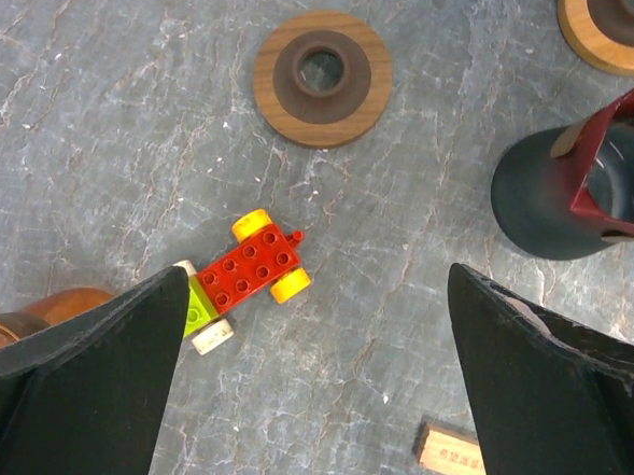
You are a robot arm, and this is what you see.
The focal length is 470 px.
gap between jaw tips and the brown wooden disc at (x=322, y=119), in mm? Roughly is fine. 198 mm
